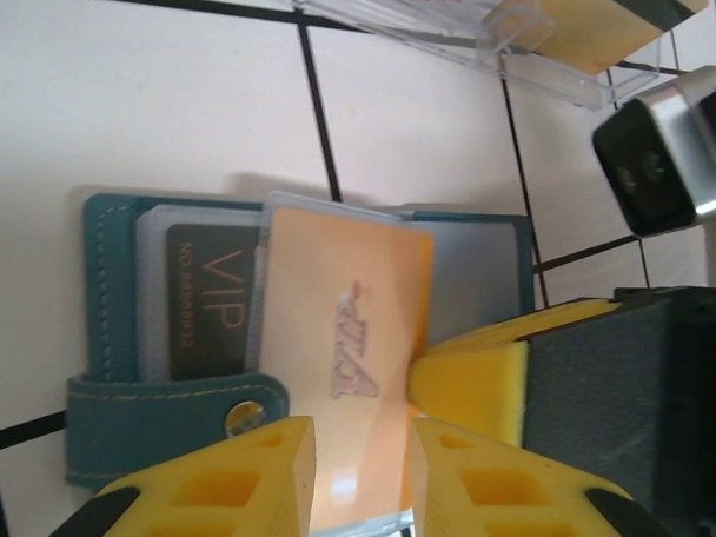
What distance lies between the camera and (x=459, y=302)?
0.531 ft

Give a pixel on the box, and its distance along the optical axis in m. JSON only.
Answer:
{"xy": [452, 19], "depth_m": 0.186}

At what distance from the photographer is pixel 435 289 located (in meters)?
0.154

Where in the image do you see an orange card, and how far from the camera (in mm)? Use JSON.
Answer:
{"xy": [346, 325], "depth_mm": 132}

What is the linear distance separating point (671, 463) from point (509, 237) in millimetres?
91

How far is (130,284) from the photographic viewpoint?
106mm

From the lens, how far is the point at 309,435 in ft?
0.277

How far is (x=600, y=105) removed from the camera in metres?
0.251

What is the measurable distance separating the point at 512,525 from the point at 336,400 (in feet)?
0.249

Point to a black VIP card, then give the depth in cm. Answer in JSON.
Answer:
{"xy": [211, 302], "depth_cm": 11.2}

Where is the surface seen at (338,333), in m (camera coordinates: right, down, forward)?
(-0.005, 0.018, 0.130)

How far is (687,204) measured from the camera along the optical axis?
135mm

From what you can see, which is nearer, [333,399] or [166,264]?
[166,264]

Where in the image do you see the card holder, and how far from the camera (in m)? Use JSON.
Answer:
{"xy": [111, 290], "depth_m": 0.104}

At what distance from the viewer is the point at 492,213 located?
19.3 cm

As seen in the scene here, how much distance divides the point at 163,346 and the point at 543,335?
0.301 ft

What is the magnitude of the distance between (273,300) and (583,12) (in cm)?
18.1

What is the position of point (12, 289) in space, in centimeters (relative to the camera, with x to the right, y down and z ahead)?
(-7.5, 0.4, 9.9)

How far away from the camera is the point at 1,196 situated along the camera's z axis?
0.100 m

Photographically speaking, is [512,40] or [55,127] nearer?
[55,127]

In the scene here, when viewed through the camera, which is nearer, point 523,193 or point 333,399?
point 333,399
